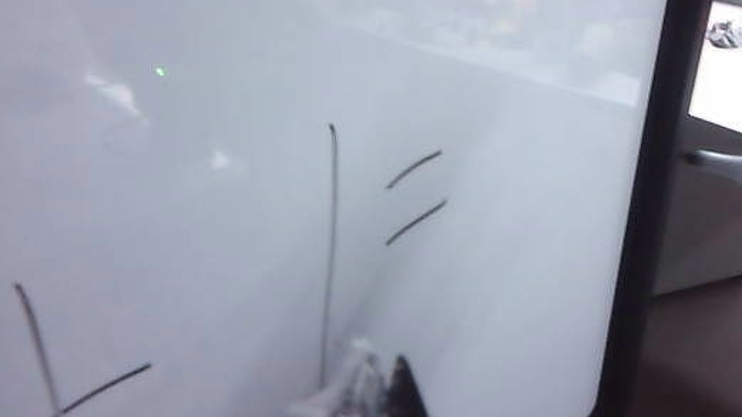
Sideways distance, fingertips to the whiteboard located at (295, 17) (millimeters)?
39 millimeters left

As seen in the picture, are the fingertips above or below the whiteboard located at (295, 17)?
below

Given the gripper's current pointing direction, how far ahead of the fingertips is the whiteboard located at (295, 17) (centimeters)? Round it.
13 centimeters

